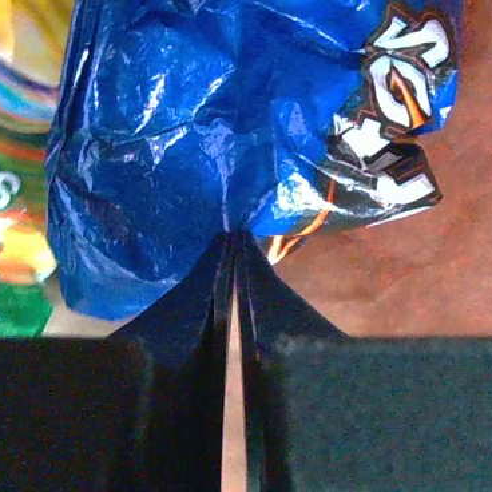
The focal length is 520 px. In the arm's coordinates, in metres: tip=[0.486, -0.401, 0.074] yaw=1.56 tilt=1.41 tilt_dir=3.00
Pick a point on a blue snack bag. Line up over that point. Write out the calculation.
Blue snack bag: pixel (264, 47)
Going straight down, the gripper lands at: (232, 243)
Gap right in the picture ≈ -0.015 m, ignoring height (the point only appears right of the landing spot because of the viewpoint)
Gap up in the picture ≈ 0.041 m
Picture right, in the arm's axes = (cos(yaw), sin(yaw)) = (cos(1.56), sin(1.56)) = (0.011, 1.000)
Picture up, in the arm's axes = (-sin(yaw), cos(yaw)) = (-1.000, 0.011)
Move = gap right × picture right + gap up × picture up = -0.015 × (0.011, 1.000) + 0.041 × (-1.000, 0.011) = (-0.041, -0.015) m
Target = tip + move = (0.486, -0.401) + (-0.041, -0.015) = (0.445, -0.416) m
Length of the move = √((-0.041)² + (-0.015)²) = 0.044 m
Lined up to begin with (within 0.02 m)? 0.044 ≥ 0.02, so no
